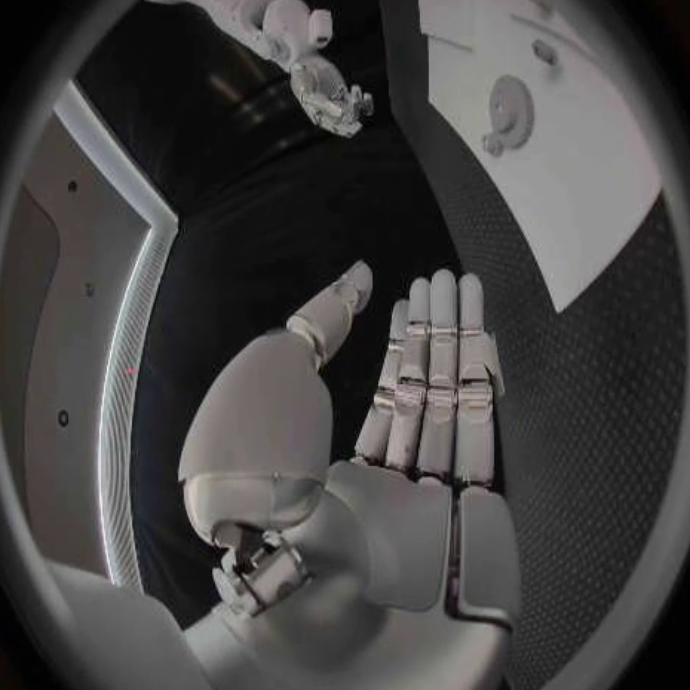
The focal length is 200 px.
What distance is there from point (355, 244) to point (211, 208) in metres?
1.264

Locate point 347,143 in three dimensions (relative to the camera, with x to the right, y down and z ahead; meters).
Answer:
(0.020, -1.026, 1.031)

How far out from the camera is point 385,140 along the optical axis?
38.40 inches

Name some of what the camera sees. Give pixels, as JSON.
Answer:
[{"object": "board", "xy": [595, 186]}]

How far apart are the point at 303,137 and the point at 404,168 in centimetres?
69.2

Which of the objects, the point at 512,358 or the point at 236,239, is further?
the point at 236,239

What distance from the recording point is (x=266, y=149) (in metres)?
1.054

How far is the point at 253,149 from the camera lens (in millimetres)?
1022

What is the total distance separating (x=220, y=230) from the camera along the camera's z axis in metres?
1.120

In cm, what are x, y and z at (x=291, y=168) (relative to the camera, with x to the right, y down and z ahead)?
(-34.5, -92.0, 108.8)

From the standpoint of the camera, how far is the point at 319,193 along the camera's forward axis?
97.2cm

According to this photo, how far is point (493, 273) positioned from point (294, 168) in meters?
1.292

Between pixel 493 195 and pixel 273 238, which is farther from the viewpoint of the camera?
pixel 273 238

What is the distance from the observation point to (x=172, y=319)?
1061mm

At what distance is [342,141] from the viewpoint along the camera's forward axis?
40.80 inches

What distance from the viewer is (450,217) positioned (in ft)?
1.176

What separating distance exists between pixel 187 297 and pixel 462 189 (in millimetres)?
1459

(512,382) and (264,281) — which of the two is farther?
(264,281)
